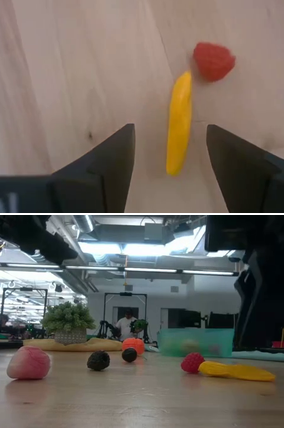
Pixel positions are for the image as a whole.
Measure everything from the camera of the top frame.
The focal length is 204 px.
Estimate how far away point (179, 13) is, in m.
0.15
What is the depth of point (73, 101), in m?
0.14
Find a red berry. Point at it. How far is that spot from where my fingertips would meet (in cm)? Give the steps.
Where the fingertips would meet: pixel (175, 134), depth: about 10.9 cm
Red berry: pixel (212, 61), depth: about 13.0 cm
Ahead = object depth - fingertip depth = 13.0 - 10.9 = 2.1 cm
Right of the fingertips: about 2.6 cm
Down from the fingertips: about -4.3 cm
Straight-line distance = sqrt(ahead^2 + right^2 + down^2) = sqrt(2.1^2 + 2.6^2 + (-4.3)^2) = 5.4 cm
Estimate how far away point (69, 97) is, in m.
0.14
